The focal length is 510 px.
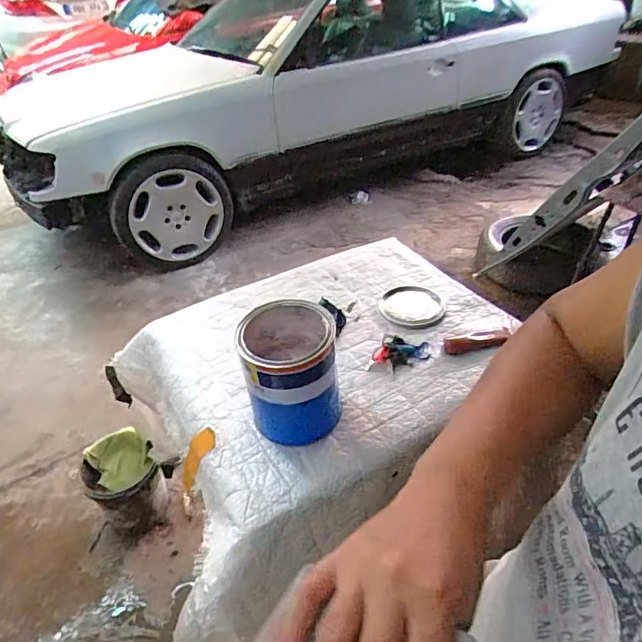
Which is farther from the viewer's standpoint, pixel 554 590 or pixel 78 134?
pixel 78 134

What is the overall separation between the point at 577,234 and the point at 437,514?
2564mm

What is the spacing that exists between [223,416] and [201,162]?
214.1cm

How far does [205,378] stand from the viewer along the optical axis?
105.2 cm

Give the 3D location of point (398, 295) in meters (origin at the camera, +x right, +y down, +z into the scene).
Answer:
(0.188, -0.062, 1.234)

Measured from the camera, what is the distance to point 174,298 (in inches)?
106.88

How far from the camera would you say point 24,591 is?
1.516 m

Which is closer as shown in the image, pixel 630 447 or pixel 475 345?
pixel 630 447

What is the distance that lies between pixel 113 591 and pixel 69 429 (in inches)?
30.35

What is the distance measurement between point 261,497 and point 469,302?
68.9 cm

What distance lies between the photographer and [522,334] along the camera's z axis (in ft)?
1.553

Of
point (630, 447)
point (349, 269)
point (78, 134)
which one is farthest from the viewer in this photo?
point (78, 134)

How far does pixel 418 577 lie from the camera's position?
0.933 feet

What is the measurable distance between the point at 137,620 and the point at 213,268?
1.860m

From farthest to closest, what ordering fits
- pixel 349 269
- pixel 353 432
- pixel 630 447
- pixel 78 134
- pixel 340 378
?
pixel 78 134 → pixel 349 269 → pixel 340 378 → pixel 353 432 → pixel 630 447

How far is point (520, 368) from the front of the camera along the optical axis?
44.2cm

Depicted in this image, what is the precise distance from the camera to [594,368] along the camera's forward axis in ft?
1.335

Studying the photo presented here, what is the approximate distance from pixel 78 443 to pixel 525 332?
1.895 metres

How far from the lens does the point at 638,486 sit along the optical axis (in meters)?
0.278

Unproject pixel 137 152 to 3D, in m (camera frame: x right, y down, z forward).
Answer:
(-0.915, -0.839, 2.541)

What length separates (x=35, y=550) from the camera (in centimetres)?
160.9

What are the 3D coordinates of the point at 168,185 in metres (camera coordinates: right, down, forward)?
(-0.800, -0.716, 2.681)
